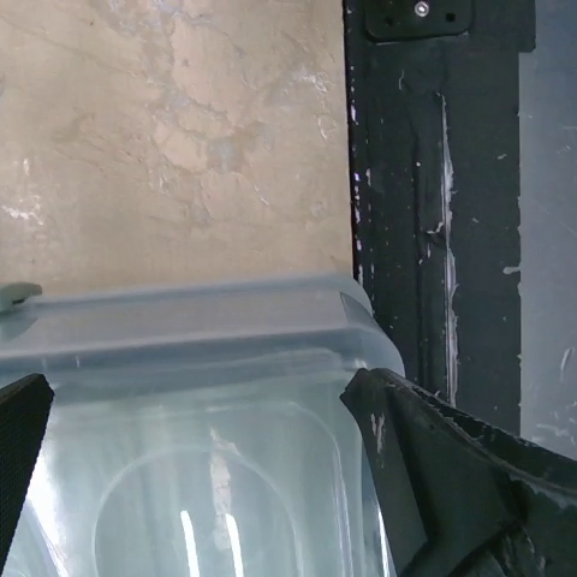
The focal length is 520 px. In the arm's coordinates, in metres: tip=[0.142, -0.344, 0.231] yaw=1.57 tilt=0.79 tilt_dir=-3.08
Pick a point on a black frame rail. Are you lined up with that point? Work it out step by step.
Black frame rail: pixel (430, 216)
Going straight down, the gripper lands at: (240, 309)
Gap right in the image ≈ 0.130 m
Gap up in the image ≈ 0.066 m
Image right, in the arm's axes = (cos(yaw), sin(yaw)) = (cos(1.57), sin(1.57)) = (0.001, 1.000)
Image up, in the arm's axes = (-sin(yaw), cos(yaw)) = (-1.000, 0.001)
Move = gap right × image right + gap up × image up = 0.130 × (0.001, 1.000) + 0.066 × (-1.000, 0.001) = (-0.066, 0.130) m
Target = tip + move = (0.142, -0.344) + (-0.066, 0.130) = (0.076, -0.214) m
Length of the move = √((-0.066)² + 0.130²) = 0.146 m
Lined up (within 0.02 m)? 0.146 ≥ 0.02, so no
